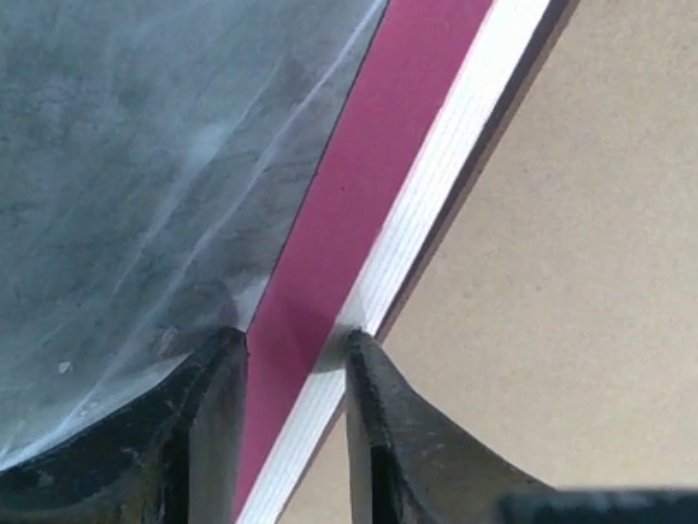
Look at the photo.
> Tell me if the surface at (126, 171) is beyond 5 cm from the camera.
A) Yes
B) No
A)
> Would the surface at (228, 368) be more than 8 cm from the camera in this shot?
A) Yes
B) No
A)
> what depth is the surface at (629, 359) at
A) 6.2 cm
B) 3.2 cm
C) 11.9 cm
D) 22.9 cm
D)
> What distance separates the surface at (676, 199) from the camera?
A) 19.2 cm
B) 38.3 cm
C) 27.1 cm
A)
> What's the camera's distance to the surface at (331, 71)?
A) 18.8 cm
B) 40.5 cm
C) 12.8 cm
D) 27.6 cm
C)
